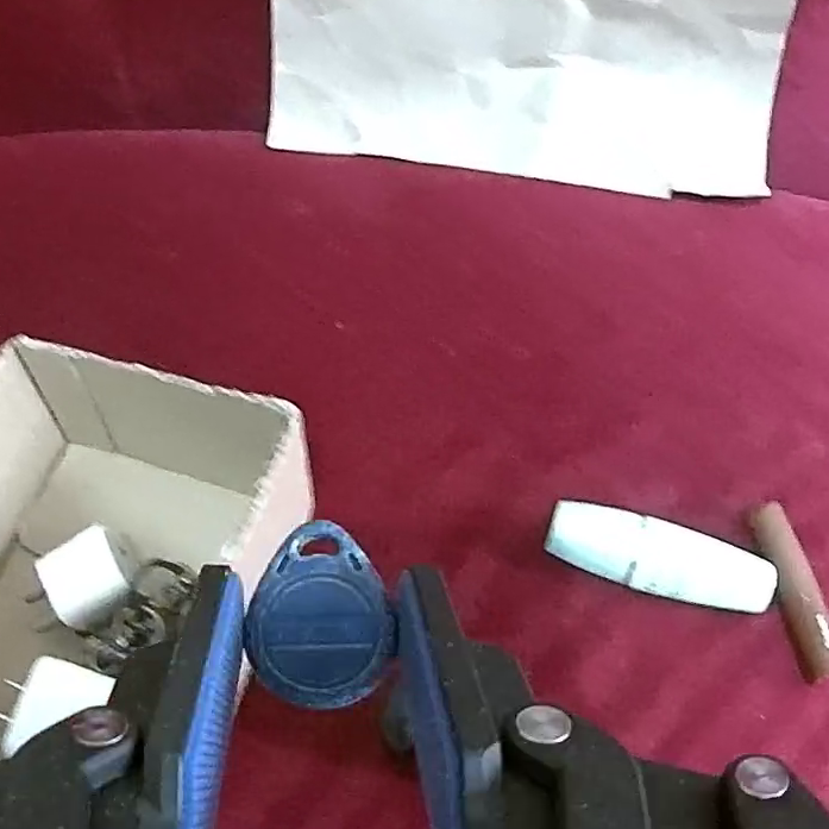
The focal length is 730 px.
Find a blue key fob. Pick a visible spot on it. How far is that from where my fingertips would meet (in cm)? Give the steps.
Where the fingertips would meet: at (328, 599), depth ≈ 12.9 cm
Blue key fob: at (318, 633), depth ≈ 12.1 cm
Forward = object depth - fingertip depth = 12.1 - 12.9 = -0.8 cm
Right of the fingertips ≈ -0.2 cm
Down from the fingertips ≈ 0.4 cm
Total distance = √(forward² + right² + down²) = √((-0.8)² + (-0.2)² + 0.4²) = 0.9 cm
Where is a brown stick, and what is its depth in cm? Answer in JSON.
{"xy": [799, 601], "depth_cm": 22.5}
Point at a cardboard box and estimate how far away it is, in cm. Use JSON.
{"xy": [67, 439], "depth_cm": 30.9}
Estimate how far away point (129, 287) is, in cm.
37.5
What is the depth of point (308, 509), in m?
0.268
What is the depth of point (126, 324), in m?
0.359
